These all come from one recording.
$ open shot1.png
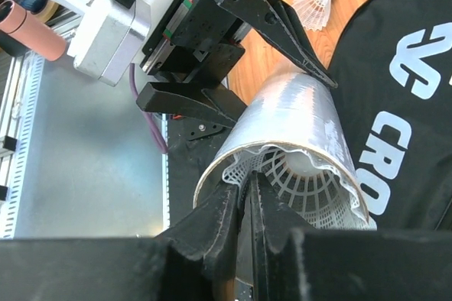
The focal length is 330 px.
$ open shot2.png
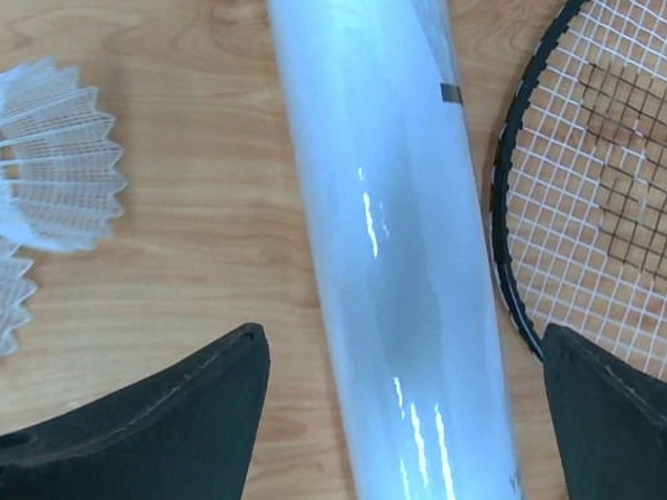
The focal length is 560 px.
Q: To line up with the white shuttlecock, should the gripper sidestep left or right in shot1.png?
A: Right
